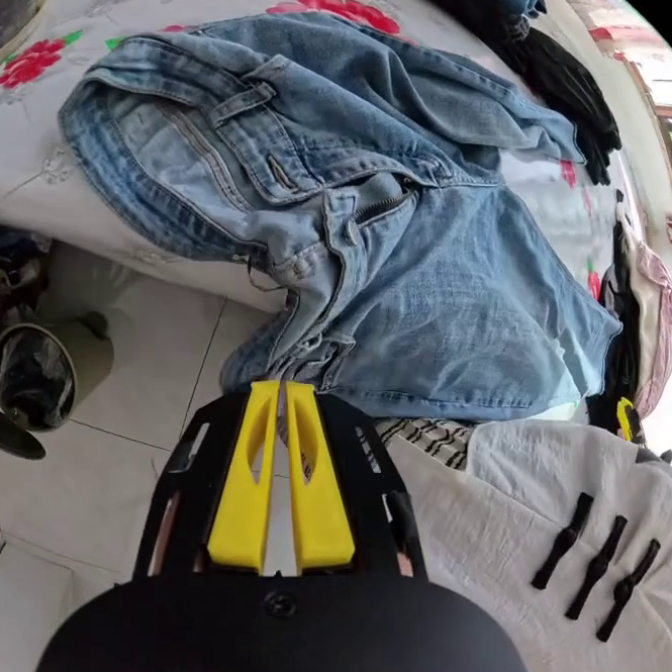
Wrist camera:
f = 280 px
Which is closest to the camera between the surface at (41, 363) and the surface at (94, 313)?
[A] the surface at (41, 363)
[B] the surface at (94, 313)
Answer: A
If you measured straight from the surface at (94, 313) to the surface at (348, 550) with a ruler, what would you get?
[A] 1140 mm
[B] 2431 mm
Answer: A
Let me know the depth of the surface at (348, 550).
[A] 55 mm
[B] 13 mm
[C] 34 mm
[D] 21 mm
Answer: A
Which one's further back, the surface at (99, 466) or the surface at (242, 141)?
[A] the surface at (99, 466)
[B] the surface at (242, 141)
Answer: A
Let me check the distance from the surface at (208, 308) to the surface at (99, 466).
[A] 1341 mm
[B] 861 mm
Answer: B
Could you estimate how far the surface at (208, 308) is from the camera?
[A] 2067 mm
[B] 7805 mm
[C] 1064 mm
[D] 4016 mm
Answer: C
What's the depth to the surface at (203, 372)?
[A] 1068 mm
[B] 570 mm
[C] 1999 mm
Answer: A
